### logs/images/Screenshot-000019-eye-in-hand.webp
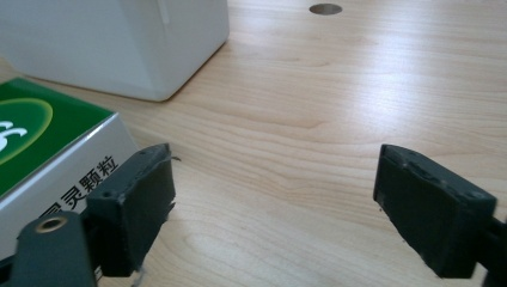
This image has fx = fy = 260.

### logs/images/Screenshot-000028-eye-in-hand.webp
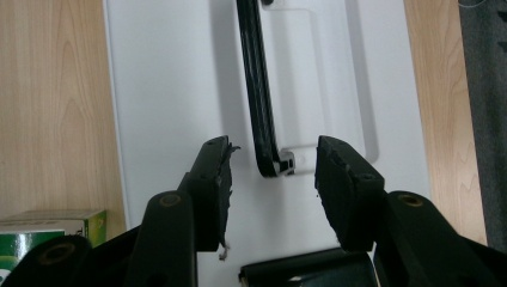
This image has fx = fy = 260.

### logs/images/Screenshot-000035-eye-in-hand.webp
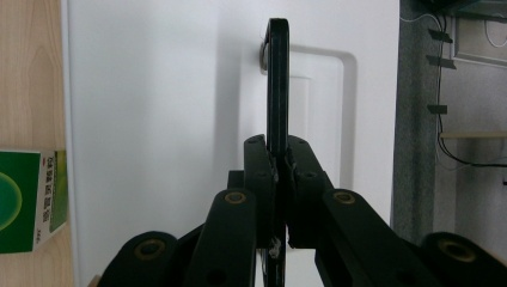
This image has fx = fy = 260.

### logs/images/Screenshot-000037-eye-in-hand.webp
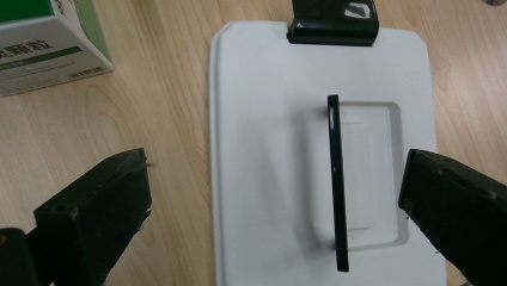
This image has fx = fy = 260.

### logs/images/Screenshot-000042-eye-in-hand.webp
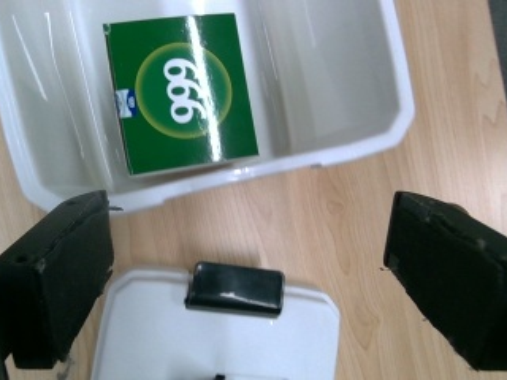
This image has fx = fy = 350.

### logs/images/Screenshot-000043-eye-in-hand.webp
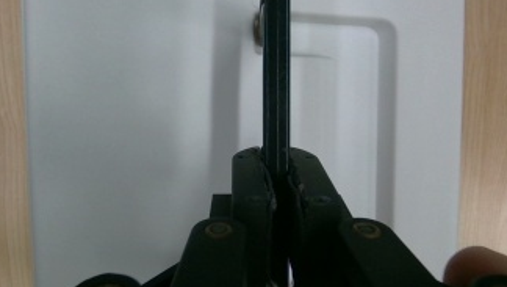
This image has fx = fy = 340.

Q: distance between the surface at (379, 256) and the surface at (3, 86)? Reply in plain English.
Straight-line distance, the surface at (379, 256) to the surface at (3, 86): 11.0 inches.
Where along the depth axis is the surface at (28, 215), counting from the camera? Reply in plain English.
The photo places the surface at (28, 215) at a depth of 9.7 inches.
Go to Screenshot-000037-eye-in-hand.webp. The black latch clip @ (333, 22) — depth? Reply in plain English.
The black latch clip @ (333, 22) appears at a camera distance of 7.2 inches.
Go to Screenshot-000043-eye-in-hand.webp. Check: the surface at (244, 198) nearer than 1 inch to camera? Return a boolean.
False
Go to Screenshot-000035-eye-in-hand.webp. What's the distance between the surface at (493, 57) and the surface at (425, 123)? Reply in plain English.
The direct distance between the surface at (493, 57) and the surface at (425, 123) works out to 25.1 inches.
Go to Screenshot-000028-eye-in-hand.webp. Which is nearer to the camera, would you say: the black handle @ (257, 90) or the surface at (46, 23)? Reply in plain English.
Between the black handle @ (257, 90) and the surface at (46, 23), the one that comes first in depth is the black handle @ (257, 90).
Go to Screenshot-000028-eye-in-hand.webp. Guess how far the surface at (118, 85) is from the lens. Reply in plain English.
The camera is separated from the surface at (118, 85) by 5.2 inches.
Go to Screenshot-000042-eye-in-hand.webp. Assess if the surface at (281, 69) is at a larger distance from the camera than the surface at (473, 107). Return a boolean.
False
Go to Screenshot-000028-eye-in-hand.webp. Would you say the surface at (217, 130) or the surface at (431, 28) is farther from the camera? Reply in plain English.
For the surface at (217, 130) versus the surface at (431, 28), the deeper object is the surface at (431, 28).
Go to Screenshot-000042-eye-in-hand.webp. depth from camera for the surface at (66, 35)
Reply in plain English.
The surface at (66, 35) lies at roughly 9.2 inches from the camera.
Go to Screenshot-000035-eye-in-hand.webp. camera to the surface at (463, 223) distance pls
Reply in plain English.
In camera coordinates, the surface at (463, 223) has a depth of 55.6 inches.
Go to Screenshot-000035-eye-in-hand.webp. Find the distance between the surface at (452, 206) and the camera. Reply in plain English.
The photo places the surface at (452, 206) at a depth of 54.4 inches.
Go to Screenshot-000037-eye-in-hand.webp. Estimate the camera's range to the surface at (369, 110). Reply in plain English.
The estimated depth of the surface at (369, 110) from the camera is 8.0 inches.
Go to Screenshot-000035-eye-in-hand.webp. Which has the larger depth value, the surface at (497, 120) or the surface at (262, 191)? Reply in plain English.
Between the surface at (497, 120) and the surface at (262, 191), the one lying at greater depth is the surface at (497, 120).
